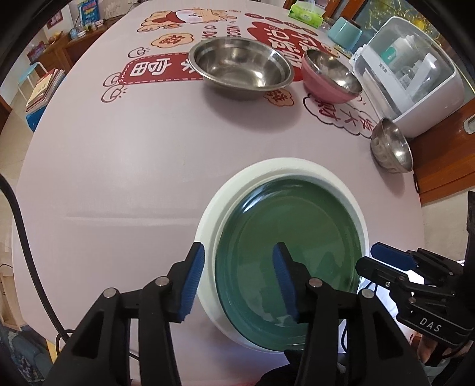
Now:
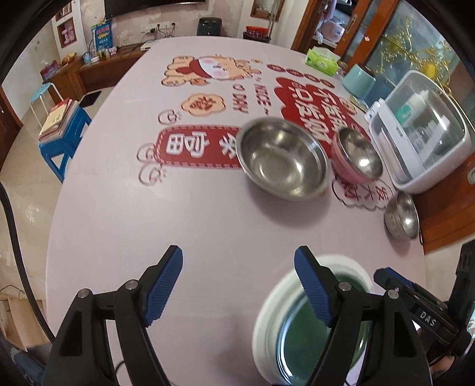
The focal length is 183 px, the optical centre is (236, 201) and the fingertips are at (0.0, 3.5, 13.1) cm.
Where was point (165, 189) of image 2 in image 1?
[123, 102]
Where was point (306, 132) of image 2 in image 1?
[269, 47]
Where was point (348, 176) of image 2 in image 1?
[320, 91]
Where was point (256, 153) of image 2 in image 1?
[216, 67]
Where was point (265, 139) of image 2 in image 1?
[224, 56]
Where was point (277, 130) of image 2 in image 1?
[237, 47]
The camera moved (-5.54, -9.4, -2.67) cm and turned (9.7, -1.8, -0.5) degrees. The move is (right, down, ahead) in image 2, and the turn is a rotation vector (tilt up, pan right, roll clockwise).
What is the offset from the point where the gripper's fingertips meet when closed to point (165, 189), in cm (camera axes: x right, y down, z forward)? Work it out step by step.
Match in image 1: (123, 102)
Lens distortion: too large to triangulate
Estimated depth ≈ 25.7 cm
Right of the camera ≈ -10.5 cm
Down from the camera ≈ -1.8 cm
Offset = (right, down, depth) - fingertips = (-10.5, -1.8, 25.7) - (0.0, 3.5, 13.1) = (-10.5, -5.3, 12.6) cm
Is that point where the fingertips would close? no
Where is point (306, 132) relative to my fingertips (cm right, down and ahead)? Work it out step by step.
Match in image 1: (269, 47)
Lens distortion: too large to triangulate
Estimated depth ≈ 28.1 cm
Right of the camera ≈ 11.9 cm
Down from the camera ≈ -11.9 cm
Offset = (right, down, depth) - fingertips = (11.9, -11.9, 28.1) - (0.0, 3.5, 13.1) = (11.9, -15.4, 15.0) cm
Is that point where the fingertips would close? no
